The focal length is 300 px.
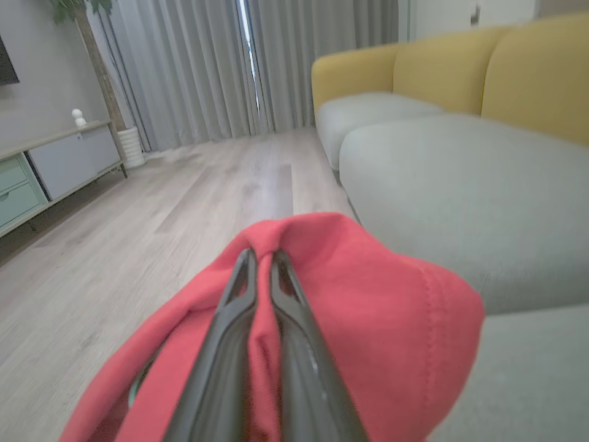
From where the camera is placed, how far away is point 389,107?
1.722m

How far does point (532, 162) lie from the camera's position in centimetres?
73.1

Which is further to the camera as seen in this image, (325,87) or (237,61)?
(237,61)

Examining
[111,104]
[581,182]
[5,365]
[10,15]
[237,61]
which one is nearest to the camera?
[581,182]

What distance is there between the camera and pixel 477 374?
279 mm

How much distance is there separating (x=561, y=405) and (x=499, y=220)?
1.188 ft

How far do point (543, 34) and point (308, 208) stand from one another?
3.411 feet

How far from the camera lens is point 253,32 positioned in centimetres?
300.4

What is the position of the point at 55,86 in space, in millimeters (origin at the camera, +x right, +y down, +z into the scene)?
(-1883, -1075, 2175)

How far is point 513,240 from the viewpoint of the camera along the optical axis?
1.636 feet

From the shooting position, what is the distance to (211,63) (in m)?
3.110

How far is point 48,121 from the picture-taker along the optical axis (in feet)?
6.761

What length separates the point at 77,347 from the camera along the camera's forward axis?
0.825m

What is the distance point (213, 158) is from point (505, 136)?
2221mm

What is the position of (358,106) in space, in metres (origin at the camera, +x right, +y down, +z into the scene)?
(0.377, -0.688, 1.882)

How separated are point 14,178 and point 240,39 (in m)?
2.458

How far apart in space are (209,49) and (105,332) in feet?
10.042

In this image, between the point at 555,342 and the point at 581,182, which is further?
the point at 581,182

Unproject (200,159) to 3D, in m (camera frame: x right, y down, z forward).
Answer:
(-0.858, -0.567, 2.706)

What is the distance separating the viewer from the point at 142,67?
3050mm

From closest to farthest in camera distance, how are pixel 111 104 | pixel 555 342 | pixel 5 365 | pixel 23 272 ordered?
1. pixel 555 342
2. pixel 5 365
3. pixel 23 272
4. pixel 111 104

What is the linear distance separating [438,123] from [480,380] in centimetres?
111.2

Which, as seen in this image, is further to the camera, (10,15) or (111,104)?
(111,104)
